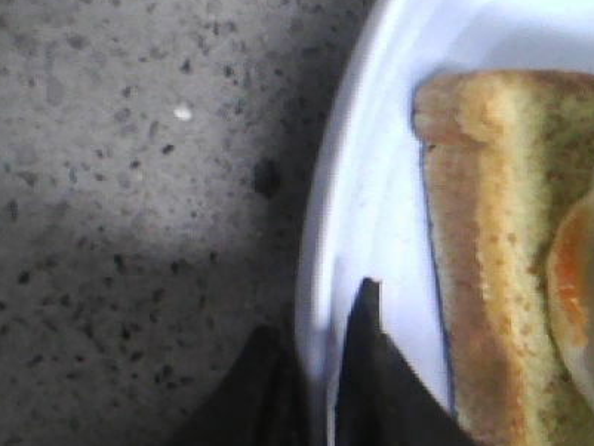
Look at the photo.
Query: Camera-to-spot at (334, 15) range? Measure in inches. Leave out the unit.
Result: 5.8
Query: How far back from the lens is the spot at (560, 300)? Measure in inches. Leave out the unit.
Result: 5.5
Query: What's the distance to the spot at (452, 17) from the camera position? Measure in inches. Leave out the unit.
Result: 5.9
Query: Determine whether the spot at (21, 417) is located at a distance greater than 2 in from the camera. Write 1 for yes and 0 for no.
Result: 1
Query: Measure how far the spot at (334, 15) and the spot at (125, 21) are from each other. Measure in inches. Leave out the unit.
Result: 1.7
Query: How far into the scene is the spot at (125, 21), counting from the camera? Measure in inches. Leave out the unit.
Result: 4.9
